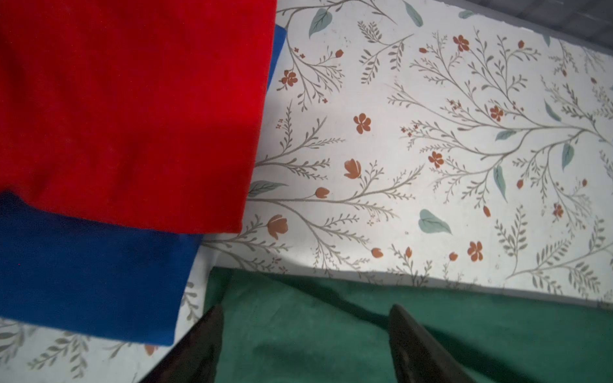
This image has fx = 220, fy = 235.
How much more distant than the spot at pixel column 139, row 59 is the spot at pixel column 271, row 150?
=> 7.7 cm.
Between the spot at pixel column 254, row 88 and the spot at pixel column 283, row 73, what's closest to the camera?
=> The spot at pixel column 254, row 88.
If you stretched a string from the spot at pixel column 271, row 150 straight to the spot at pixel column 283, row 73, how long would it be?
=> 6.4 cm.
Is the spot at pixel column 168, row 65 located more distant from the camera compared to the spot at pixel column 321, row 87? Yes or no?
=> No.
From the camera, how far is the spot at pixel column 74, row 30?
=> 8.4 cm.
